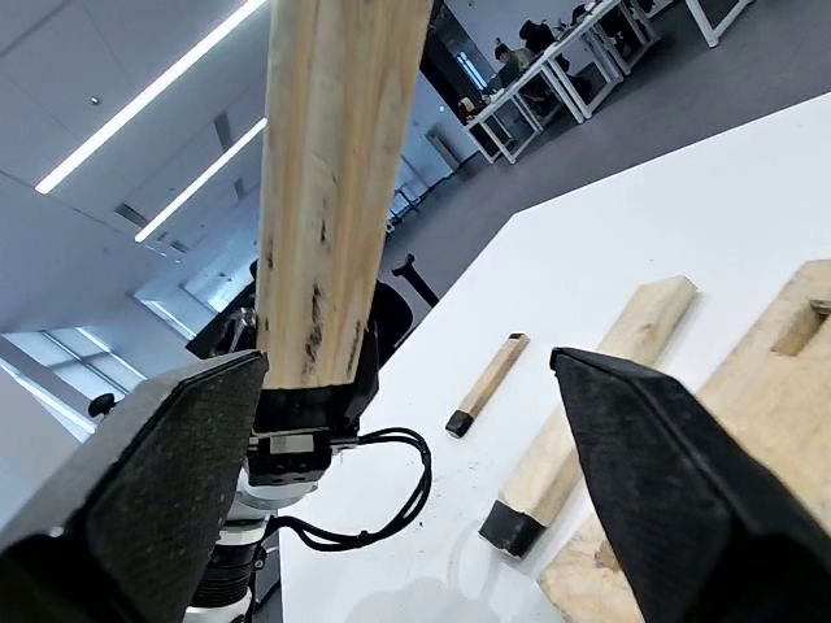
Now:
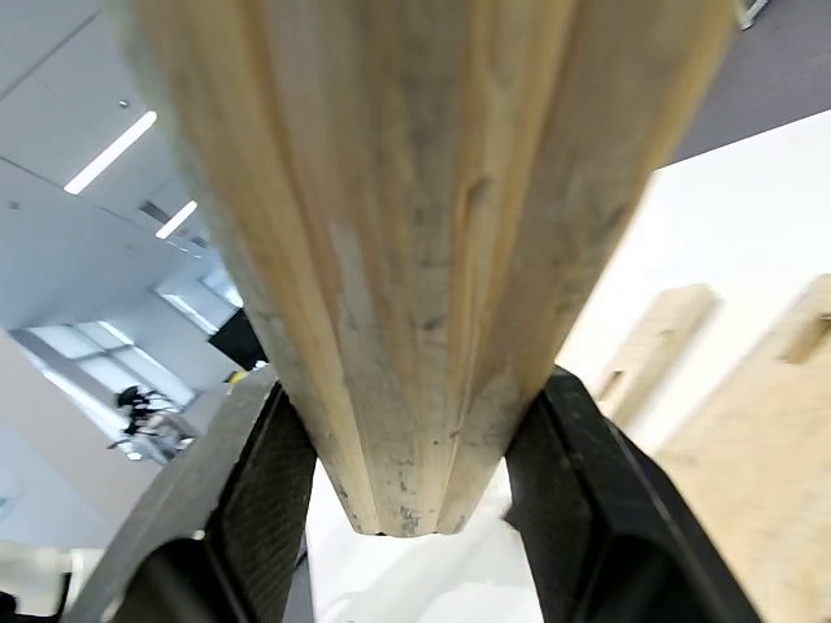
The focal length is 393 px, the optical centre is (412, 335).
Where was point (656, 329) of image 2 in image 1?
[636, 324]
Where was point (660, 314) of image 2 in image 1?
[641, 308]
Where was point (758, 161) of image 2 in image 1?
[740, 151]
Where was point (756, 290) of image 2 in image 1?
[741, 280]
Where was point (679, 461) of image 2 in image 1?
hidden
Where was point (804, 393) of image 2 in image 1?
[800, 389]
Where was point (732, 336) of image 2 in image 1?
[718, 330]
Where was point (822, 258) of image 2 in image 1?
[811, 245]
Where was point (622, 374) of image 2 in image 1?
hidden
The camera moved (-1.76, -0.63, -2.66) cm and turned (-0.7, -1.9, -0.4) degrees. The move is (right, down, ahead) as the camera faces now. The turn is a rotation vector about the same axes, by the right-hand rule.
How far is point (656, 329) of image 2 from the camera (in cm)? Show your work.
In image 1: (636, 324)
Lens distortion: small
Corrected for the turn = (636, 324) rotated by (0.7, 1.9, 0.4) degrees = (654, 321)
Parallax in y = 321 - 329 = -8 px, too small to triangulate
Estimated depth ≈ 31.9 cm
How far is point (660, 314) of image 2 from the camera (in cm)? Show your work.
In image 1: (641, 308)
Lens distortion: small
Corrected for the turn = (641, 308) rotated by (0.7, 1.9, 0.4) degrees = (659, 304)
Parallax in y = 304 - 314 = -10 px
Pixels from centre = 304 - 335 = -31 px
Depth = (focal length × move down - pixels from centre × move ahead) / parallax = (393 × (-0.63) - (-31) × (-2.66)) / (-10) = (-247.59 - 82.46) / (-10) = -330.05 / (-10) = 33.0 cm
